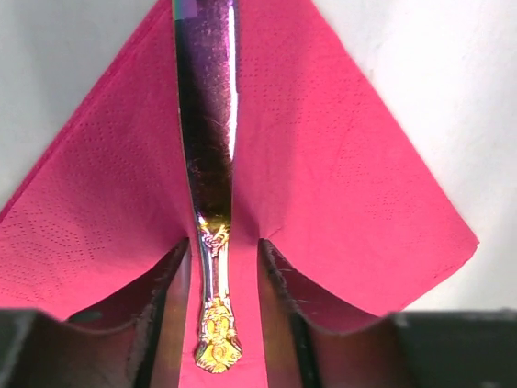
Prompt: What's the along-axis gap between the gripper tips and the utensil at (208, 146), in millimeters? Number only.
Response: 13

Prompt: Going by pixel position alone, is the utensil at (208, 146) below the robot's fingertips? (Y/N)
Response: N.

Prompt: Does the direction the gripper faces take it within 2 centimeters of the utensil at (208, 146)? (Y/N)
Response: N.

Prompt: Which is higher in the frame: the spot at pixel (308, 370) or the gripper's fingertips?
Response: The gripper's fingertips.

